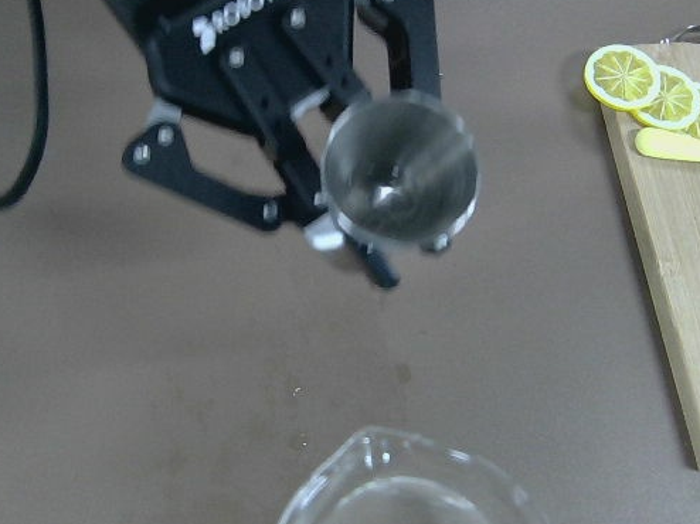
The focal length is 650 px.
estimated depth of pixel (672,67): 526 millimeters
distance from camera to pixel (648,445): 463 millimeters
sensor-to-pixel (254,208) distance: 250 millimeters
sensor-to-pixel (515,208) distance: 496 millimeters
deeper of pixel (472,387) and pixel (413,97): pixel (472,387)
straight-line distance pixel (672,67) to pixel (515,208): 181 millimeters
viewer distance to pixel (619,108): 503 millimeters
